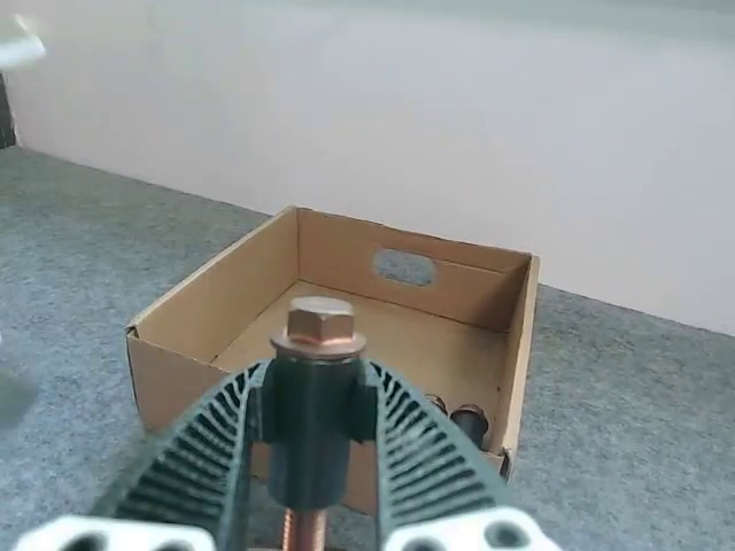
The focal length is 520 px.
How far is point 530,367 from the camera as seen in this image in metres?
0.35

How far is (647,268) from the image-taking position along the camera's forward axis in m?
0.40

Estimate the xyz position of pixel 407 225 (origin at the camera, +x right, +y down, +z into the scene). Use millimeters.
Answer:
(28, -46, 472)

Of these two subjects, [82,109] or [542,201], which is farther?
[82,109]

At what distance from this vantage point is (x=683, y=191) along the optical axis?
368 mm

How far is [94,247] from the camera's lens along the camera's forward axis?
486mm

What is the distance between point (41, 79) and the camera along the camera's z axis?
0.60m

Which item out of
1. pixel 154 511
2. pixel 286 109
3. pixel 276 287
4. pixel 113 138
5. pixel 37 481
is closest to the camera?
pixel 154 511

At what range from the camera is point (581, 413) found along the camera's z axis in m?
0.32

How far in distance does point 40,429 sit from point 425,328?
243mm

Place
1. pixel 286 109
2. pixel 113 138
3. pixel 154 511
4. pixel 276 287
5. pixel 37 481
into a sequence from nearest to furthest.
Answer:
pixel 154 511 → pixel 37 481 → pixel 276 287 → pixel 286 109 → pixel 113 138

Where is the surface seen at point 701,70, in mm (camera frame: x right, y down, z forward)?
(210, -133, 335)

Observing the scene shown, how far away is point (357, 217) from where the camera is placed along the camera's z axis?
491 millimetres

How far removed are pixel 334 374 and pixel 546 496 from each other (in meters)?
0.20

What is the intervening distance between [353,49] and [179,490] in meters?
0.41

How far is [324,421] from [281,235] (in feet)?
0.90

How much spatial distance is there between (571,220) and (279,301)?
23.6cm

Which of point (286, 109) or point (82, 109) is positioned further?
point (82, 109)

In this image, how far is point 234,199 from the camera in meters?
0.55

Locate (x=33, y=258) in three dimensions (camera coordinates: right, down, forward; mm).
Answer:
(-301, -15, 457)

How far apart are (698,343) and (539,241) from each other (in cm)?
14.0

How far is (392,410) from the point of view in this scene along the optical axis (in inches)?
4.17
